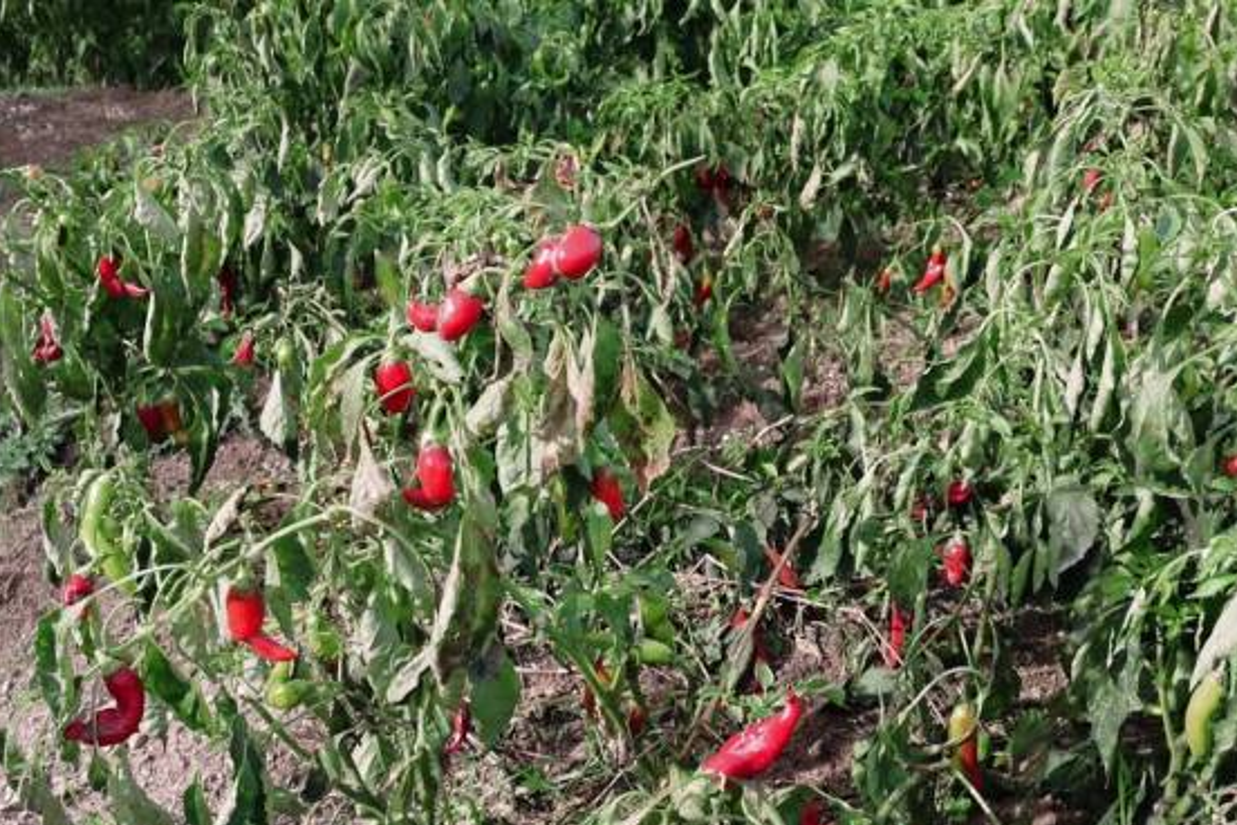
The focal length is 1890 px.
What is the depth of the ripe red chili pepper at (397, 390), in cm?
197.7
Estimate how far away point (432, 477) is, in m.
1.878
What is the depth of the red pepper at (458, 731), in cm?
263.0
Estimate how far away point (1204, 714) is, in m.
1.878
